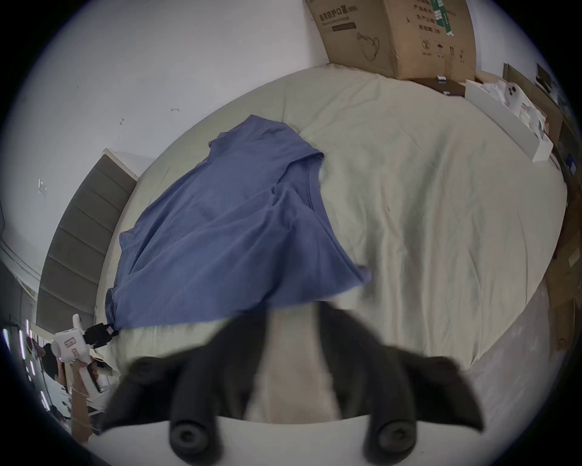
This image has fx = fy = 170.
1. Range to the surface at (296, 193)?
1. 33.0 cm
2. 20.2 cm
2. 20.2 cm
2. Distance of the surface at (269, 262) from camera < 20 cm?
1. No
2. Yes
2. Yes
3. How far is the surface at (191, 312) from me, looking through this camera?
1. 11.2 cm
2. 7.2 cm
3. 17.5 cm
3. 17.5 cm
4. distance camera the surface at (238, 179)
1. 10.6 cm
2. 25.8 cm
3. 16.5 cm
2. 25.8 cm
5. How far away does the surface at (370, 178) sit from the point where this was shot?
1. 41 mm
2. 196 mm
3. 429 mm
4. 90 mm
2. 196 mm
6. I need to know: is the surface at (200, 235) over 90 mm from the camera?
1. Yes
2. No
1. Yes
